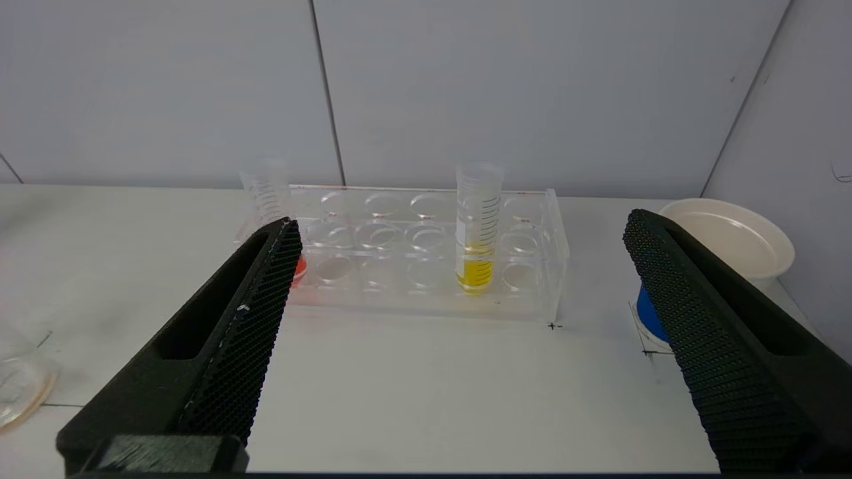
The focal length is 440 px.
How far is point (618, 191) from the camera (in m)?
0.475
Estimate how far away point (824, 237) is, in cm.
32.0
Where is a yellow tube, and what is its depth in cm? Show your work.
Position in the image: (478, 225)
Opposite edges: (456, 227), (497, 228)
Apparent size = sqrt((497 - 456)^2 + (228 - 227)^2) = 41 px
Real size: about 2.8 cm
Distance = focal length * real size / apparent size = 440 * 2.8 / 41 = 30.0 cm
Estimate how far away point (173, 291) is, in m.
0.374
